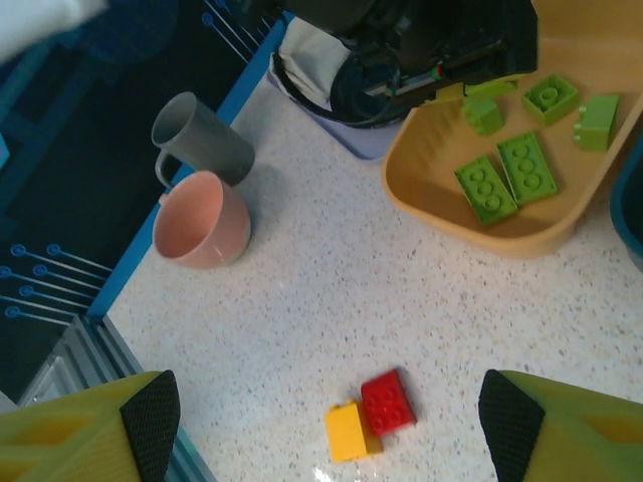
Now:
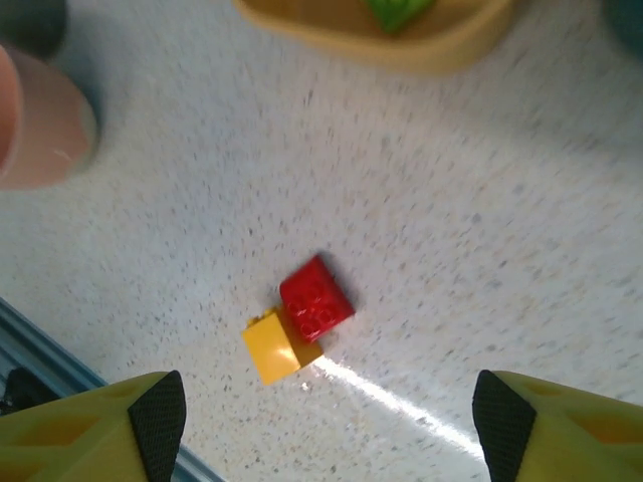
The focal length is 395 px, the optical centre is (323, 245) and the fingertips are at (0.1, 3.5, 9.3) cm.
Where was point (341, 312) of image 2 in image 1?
[407, 416]
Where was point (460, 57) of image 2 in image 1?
[528, 253]
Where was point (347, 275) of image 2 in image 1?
[415, 390]
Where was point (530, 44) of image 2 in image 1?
[577, 255]
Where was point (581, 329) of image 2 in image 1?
out of view
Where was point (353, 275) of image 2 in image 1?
[420, 391]
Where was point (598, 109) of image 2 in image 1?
[625, 308]
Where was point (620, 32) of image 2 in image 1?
[635, 262]
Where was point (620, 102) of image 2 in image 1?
[641, 308]
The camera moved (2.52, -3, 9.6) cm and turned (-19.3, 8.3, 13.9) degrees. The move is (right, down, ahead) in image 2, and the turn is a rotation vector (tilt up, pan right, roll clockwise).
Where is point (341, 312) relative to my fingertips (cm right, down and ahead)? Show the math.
Match in image 1: (407, 416)
Lens distortion: small
Without the rotation = (407, 416) rotated by (19.3, -8.3, -13.9) degrees = (364, 257)
Shift in y = 257 - 312 = -55 px
Pixels from centre = 257 - 245 = 12 px
Depth = (focal length · move down - pixels from centre · move ahead) / shift = (395 · (-3) - 12 · 9.6) / (-55) = (-1185 - 115.2) / (-55) = -1300.2 / (-55) = 23.6 cm
Right of the camera = (x - centre x) · depth / focal length = (341 - 323) · 23.6 / 395 = 1.1 cm
Down from the camera = (y - centre y) · depth / focal length = (312 - 245) · 23.6 / 395 = 4.0 cm
Offset = (right, down, depth) - fingertips = (1.1, 4.0, 23.6) - (0.1, 3.5, 9.3) = (1.0, 0.5, 14.3) cm
Would the fingertips close on that exact spot? no
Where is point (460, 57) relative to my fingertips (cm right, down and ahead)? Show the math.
Match in image 1: (528, 253)
Lens distortion: small, but there's too little parallax to triangulate reliably
Depth ≈ 19.9 cm
Right of the camera ≈ 7.0 cm
Down from the camera ≈ -9.6 cm
Offset = (right, down, depth) - fingertips = (7.0, -9.6, 19.9) - (0.1, 3.5, 9.3) = (6.9, -13.1, 10.6) cm
Would the fingertips close on that exact spot? no
